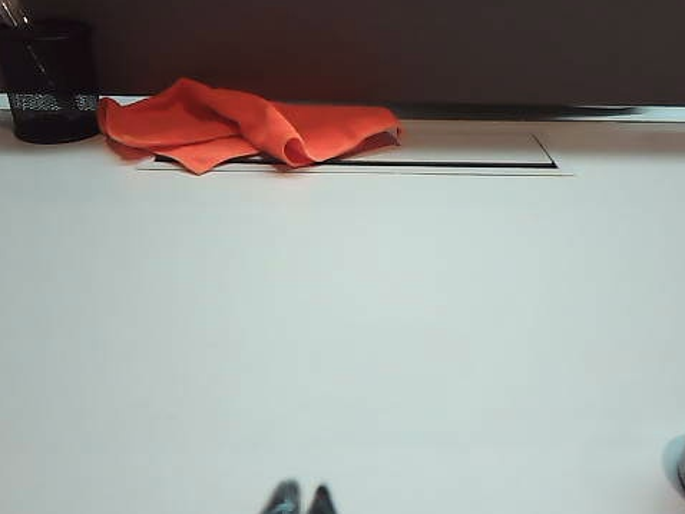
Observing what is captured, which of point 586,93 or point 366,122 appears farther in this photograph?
point 586,93

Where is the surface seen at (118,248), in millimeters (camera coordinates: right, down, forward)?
(-157, -6, 462)

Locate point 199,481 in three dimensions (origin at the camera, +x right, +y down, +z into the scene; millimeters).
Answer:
(-62, 98, 288)

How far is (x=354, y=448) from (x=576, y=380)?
0.130m

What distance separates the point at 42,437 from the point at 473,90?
539 millimetres

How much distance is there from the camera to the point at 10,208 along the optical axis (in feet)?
1.687

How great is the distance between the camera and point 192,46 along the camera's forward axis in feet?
2.183

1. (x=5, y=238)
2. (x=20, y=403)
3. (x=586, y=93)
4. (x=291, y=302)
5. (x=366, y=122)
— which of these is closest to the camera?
(x=20, y=403)

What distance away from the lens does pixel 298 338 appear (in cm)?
37.6

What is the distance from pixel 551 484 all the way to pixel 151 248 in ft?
1.005

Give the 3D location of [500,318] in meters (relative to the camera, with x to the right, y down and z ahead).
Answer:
(0.097, 0.038, 0.395)

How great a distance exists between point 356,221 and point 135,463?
26.2 cm

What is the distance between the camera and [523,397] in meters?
0.335

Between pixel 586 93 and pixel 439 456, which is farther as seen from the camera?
pixel 586 93

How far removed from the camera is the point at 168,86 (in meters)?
0.689

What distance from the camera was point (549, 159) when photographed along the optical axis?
0.621 m

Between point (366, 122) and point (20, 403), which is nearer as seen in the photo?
point (20, 403)

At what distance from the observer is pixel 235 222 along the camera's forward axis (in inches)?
19.72

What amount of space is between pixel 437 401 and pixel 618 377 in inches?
4.05

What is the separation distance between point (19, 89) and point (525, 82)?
499 millimetres

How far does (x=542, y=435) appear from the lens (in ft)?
1.024

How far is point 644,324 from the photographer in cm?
39.2

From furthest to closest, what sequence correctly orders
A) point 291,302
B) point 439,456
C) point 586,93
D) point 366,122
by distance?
point 586,93 > point 366,122 > point 291,302 > point 439,456
